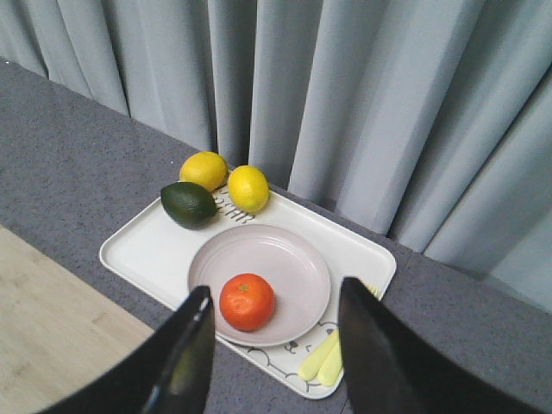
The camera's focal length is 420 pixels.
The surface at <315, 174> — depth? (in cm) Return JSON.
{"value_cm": 69.9}
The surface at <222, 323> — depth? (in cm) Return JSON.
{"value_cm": 55.0}
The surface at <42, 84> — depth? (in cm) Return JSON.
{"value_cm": 90.0}
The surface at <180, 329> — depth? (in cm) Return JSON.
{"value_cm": 8.8}
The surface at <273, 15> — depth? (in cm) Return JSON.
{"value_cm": 53.4}
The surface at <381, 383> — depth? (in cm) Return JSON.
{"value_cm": 7.6}
